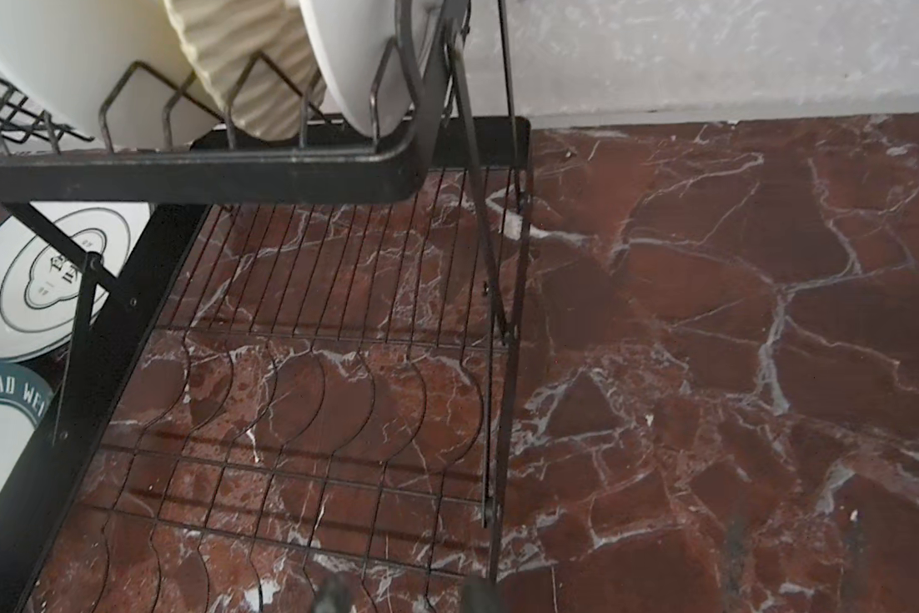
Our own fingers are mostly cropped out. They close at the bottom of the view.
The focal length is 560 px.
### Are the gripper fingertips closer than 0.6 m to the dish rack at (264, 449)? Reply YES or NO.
YES.

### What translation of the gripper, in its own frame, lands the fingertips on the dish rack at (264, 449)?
Left 0.095 m; down 0.183 m; forward 0.236 m.

